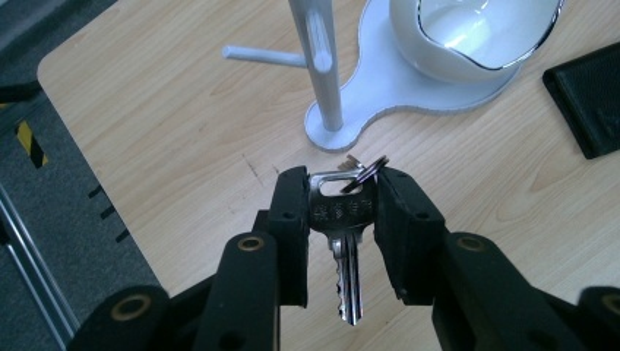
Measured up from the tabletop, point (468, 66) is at 3.0 inches.
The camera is 12.7 inches above the tabletop.
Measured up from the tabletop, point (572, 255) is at 0.0 inches.
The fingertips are 8.2 inches off the tabletop.
